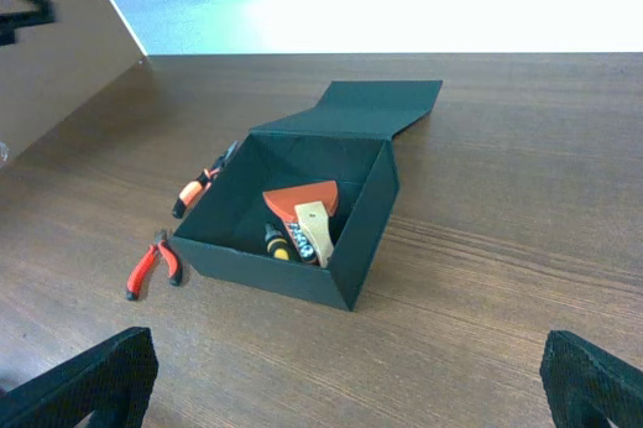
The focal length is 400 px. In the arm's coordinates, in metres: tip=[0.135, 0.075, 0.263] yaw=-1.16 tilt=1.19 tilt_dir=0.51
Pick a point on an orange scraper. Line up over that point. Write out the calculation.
Orange scraper: pixel (303, 204)
Going straight down, the gripper lands: below the picture
Offset right in the picture ≈ -0.117 m
Offset up in the picture ≈ 0.292 m
Picture right, in the arm's axes = (cos(yaw), sin(yaw)) = (cos(-1.16), sin(-1.16)) = (0.399, -0.917)
Picture up, in the arm's axes = (-sin(yaw), cos(yaw)) = (0.917, 0.399)
Move = offset right × picture right + offset up × picture up = -0.117 × (0.399, -0.917) + 0.292 × (0.917, 0.399) = (0.221, 0.224) m
New position = tip + move = (0.135, 0.075) + (0.221, 0.224) = (0.356, 0.299) m
Length of the move = √(0.221² + 0.224²) = 0.315 m
Lined up to begin with (within 0.02 m)? 0.315 ≥ 0.02, so no
